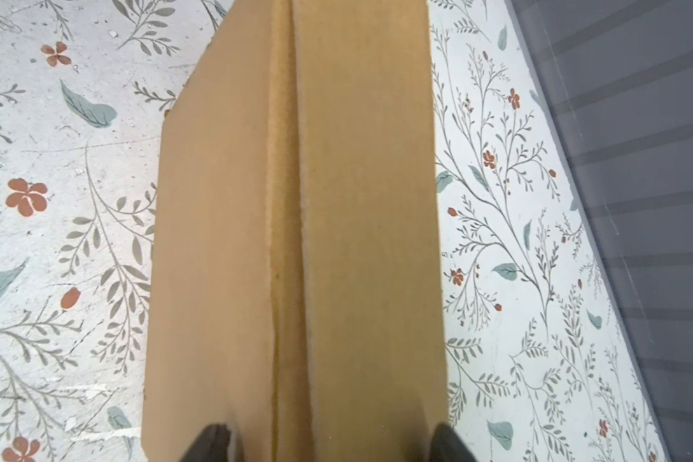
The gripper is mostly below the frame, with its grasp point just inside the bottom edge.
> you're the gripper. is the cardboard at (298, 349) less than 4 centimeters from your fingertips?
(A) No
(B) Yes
(B)
